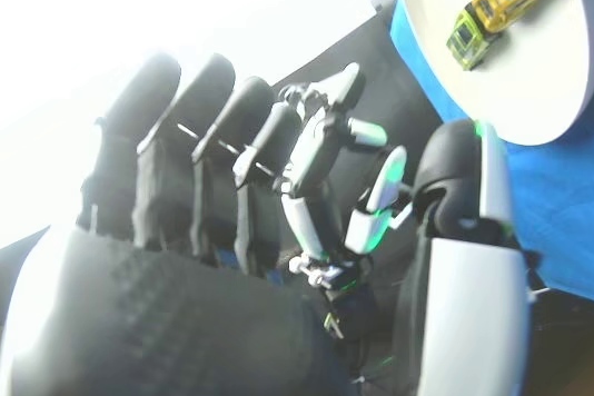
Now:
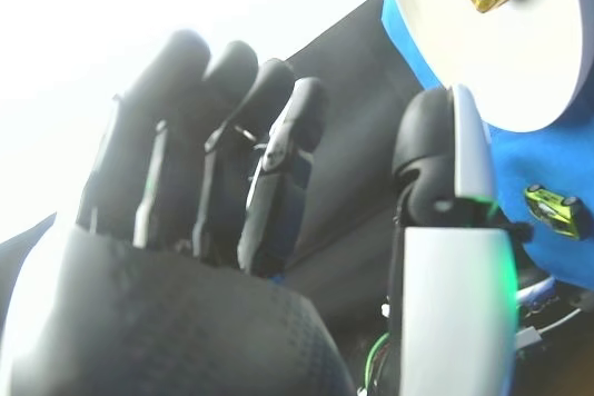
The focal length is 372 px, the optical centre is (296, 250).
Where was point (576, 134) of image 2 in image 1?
[578, 150]
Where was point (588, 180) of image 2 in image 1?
[589, 194]
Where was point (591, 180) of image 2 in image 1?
[592, 194]
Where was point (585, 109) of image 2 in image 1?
[588, 127]
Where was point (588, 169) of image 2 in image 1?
[590, 184]
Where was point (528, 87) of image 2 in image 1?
[534, 104]
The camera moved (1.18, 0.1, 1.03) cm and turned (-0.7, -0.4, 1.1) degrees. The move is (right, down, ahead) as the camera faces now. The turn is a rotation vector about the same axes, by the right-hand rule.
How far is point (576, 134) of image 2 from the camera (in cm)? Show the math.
Match in image 1: (578, 150)
Lens distortion: too large to triangulate
Depth ≈ 28.0 cm
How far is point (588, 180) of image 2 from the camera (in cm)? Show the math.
Match in image 1: (589, 194)
Lens distortion: too large to triangulate
Depth ≈ 30.2 cm
